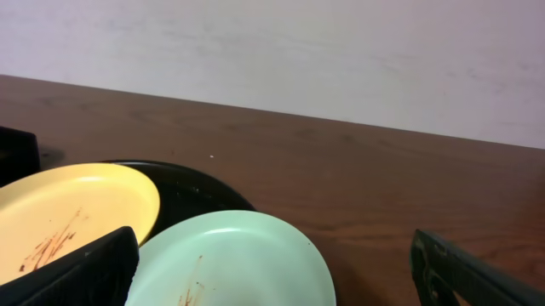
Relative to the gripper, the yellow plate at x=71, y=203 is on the left.
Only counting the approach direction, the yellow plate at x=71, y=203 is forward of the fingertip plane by 19 cm.
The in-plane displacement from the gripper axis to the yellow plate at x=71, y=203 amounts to 23 cm left and 11 cm down.
